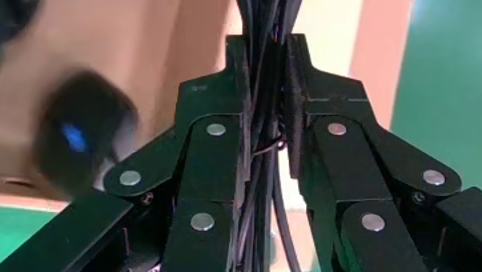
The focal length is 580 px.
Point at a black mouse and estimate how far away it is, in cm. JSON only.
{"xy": [89, 119], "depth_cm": 33.3}
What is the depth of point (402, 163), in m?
0.10
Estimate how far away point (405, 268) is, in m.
0.08
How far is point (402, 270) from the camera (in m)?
0.08
